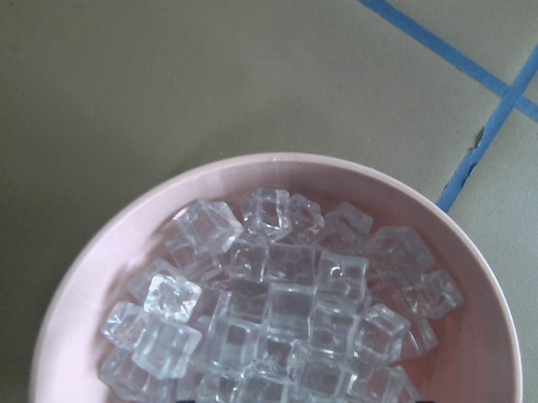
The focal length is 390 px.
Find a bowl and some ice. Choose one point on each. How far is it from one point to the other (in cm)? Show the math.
Bowl: at (475, 363), depth ≈ 18.6 cm
Ice: at (266, 209), depth ≈ 20.3 cm
Gap in the image plane ≈ 12.5 cm
Depth gap = 20.3 - 18.6 = 1.7 cm
Distance = √(gap in the image plane² + depth gap²) = √(12.5² + 1.7²) = 12.6 cm
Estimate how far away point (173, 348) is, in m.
0.194
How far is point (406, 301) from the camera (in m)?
0.199
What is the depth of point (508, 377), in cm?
16.8
